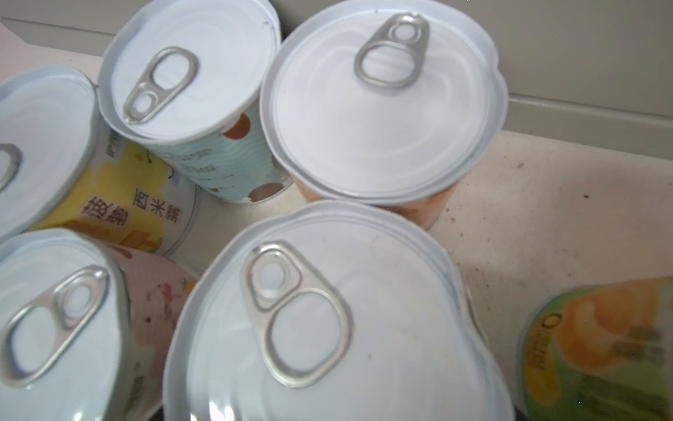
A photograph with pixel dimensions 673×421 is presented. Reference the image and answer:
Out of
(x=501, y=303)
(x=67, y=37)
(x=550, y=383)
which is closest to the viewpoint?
(x=550, y=383)

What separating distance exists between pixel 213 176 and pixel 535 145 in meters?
0.155

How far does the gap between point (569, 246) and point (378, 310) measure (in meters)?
0.108

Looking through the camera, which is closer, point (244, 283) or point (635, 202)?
point (244, 283)

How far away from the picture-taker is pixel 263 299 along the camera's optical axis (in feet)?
0.214

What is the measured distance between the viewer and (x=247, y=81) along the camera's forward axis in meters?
0.092

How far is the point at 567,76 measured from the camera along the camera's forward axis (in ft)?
0.343

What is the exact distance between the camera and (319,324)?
0.202 ft

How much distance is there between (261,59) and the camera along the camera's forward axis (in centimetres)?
9.4

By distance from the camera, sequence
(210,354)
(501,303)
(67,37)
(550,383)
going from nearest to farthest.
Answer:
(210,354) → (550,383) → (501,303) → (67,37)

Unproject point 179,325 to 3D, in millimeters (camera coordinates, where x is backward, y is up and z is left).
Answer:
(-62, -26, 37)

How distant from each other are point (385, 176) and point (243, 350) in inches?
2.13

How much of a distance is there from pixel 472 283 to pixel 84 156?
0.159 m

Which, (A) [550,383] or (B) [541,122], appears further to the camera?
(B) [541,122]

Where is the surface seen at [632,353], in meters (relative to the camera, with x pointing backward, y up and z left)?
(-0.064, -0.032, -0.071)

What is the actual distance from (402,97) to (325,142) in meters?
0.027

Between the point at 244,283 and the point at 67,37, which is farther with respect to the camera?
the point at 67,37

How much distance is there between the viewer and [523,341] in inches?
4.22

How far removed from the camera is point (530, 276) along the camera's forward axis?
115mm

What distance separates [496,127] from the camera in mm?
72

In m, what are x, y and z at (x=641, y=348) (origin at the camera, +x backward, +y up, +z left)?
(-0.063, -0.030, -0.071)

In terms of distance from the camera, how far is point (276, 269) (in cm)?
6.8
